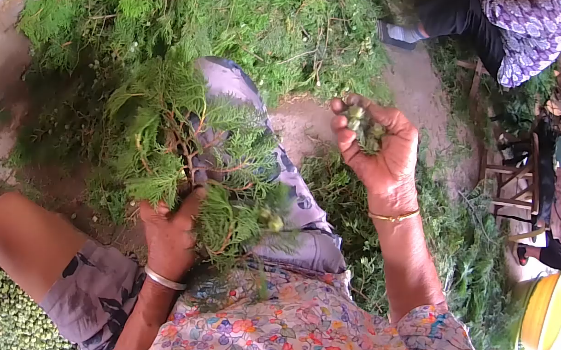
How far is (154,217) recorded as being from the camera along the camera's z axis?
0.928 ft

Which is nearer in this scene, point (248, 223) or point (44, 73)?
point (248, 223)

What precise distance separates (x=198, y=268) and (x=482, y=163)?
127.7cm

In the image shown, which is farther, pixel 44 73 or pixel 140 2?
pixel 44 73

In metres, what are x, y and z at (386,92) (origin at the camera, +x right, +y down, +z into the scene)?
(0.379, -0.279, 0.914)

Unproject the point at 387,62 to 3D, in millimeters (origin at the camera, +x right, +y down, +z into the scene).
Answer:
(416, -409, 949)

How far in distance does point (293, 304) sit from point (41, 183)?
76.2cm

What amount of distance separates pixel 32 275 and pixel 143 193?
200mm

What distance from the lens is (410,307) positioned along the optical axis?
0.320m

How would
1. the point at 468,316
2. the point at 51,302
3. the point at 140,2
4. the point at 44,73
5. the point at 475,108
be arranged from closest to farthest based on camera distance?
1. the point at 51,302
2. the point at 140,2
3. the point at 44,73
4. the point at 468,316
5. the point at 475,108

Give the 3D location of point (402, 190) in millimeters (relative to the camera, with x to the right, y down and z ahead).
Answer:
(140, 18, 302)

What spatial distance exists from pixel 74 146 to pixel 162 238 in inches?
22.16

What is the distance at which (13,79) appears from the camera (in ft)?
1.807

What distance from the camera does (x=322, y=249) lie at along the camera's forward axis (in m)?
0.362

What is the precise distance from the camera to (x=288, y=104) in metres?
0.815

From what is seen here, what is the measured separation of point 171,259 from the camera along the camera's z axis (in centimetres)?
27.8

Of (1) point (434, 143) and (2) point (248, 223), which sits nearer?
(2) point (248, 223)

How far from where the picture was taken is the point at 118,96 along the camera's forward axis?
37.3cm

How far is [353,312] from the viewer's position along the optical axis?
0.270m

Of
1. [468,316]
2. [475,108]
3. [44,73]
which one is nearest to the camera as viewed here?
[44,73]

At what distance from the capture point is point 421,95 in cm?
98.3

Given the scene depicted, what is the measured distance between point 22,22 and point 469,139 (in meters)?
1.658

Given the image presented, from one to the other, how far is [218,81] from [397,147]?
21.9cm
